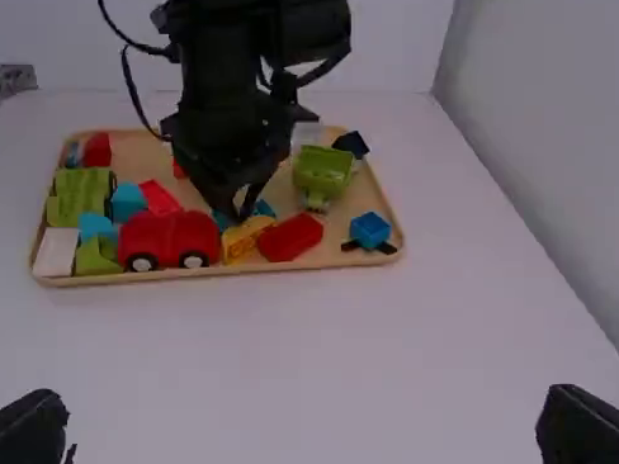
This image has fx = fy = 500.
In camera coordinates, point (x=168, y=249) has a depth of 468 mm.
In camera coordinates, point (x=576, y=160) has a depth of 547 mm.
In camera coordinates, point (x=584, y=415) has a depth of 81 mm.
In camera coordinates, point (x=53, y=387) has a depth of 383 mm.
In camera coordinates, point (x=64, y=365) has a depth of 398 mm.
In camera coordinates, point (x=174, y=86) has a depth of 763 mm.
